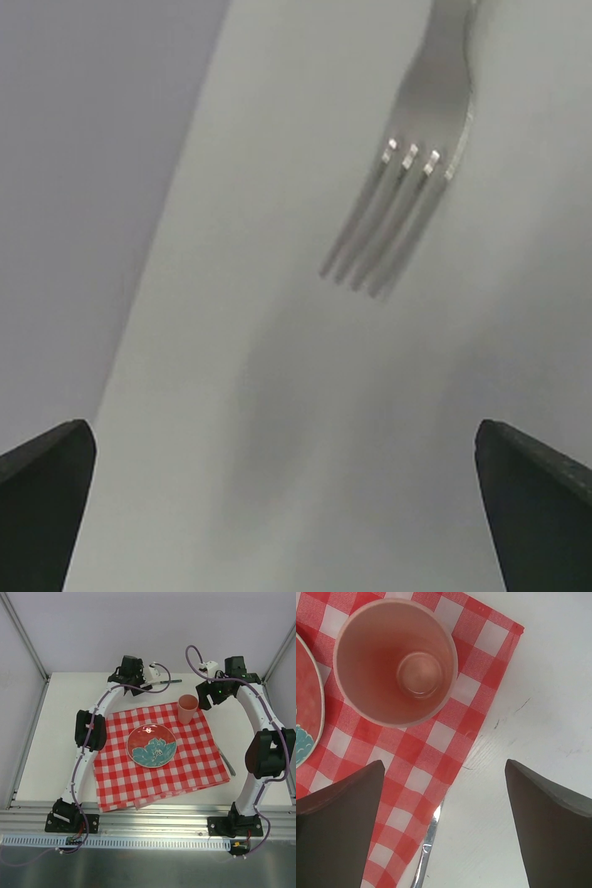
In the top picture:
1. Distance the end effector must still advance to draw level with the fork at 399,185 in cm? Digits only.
8.4
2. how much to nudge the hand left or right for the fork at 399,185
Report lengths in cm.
right: 3.4
